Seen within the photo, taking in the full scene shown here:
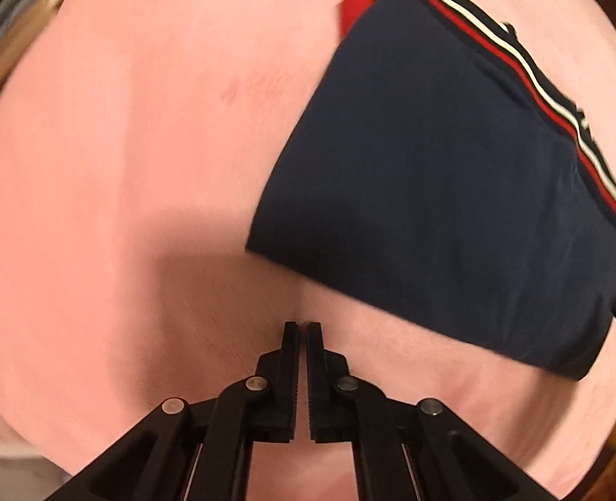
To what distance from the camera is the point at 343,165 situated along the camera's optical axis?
0.133 m

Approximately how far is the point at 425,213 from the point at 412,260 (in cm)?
2.6

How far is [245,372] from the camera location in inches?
5.57

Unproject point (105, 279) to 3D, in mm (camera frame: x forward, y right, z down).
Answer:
(131, -122, 16)

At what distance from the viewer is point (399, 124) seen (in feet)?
0.430

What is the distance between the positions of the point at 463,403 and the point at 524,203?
5.83 inches

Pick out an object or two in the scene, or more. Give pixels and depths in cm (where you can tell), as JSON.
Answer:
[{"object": "pink bed sheet", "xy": [133, 153]}, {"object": "folded navy garment", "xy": [442, 189], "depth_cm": 13.4}]

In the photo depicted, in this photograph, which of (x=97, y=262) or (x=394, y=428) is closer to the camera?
(x=394, y=428)

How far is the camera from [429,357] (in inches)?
5.86

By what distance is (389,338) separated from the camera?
5.74 inches

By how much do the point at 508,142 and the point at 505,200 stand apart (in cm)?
4.3

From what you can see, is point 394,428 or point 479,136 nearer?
point 394,428

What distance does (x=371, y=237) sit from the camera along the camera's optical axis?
137 millimetres

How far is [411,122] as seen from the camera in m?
0.131

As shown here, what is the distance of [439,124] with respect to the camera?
13.1cm

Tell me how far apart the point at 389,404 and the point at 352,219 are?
0.091m

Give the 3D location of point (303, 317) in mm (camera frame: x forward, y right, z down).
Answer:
(142, -2, 35)
